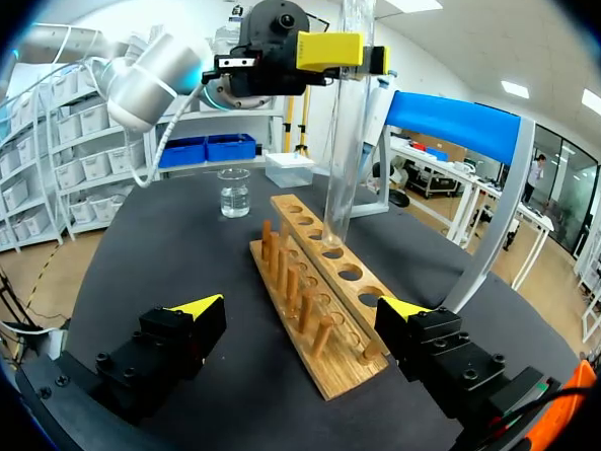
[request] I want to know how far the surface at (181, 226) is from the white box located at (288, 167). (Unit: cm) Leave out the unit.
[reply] 29.8
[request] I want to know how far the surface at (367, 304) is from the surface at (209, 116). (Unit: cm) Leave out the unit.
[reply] 169.4
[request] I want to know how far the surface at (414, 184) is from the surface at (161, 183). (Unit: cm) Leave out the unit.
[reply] 335.8
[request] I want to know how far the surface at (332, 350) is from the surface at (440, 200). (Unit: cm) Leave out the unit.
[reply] 355.2
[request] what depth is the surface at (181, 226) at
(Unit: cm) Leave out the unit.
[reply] 36.3
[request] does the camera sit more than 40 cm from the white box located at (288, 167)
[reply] Yes
